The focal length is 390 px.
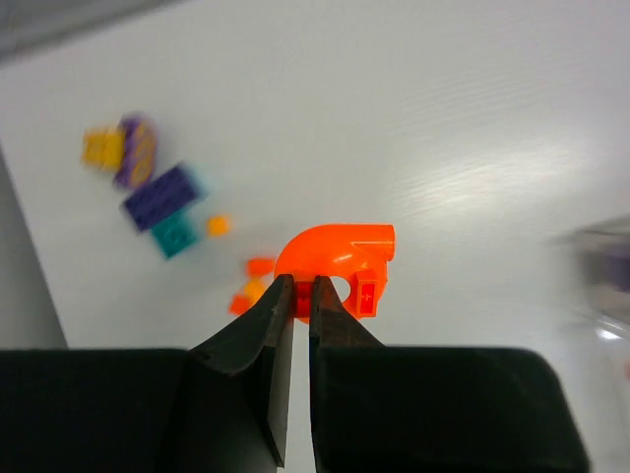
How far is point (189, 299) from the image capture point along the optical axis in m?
0.368

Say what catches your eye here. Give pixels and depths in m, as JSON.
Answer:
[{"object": "orange arch brick", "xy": [340, 258], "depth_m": 0.147}]

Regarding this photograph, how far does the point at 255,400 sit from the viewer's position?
67 mm

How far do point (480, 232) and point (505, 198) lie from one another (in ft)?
0.119

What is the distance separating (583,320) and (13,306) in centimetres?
55.5

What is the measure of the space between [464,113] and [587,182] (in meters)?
0.123

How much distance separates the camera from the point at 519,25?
32.9 centimetres

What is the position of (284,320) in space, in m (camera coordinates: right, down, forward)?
(-0.009, 0.023, 0.112)

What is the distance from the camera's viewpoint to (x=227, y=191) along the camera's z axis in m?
0.359

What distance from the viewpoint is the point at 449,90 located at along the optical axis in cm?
33.7

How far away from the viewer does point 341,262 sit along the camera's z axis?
0.482 ft

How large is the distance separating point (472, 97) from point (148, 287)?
0.347m

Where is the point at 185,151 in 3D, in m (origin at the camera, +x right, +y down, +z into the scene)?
(-0.124, -0.085, 0.360)

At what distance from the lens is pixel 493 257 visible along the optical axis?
0.343m

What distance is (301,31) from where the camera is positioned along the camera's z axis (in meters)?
0.344

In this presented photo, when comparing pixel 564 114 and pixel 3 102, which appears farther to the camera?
pixel 3 102

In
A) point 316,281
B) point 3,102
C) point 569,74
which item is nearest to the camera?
point 316,281

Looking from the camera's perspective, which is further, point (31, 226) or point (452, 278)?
point (31, 226)
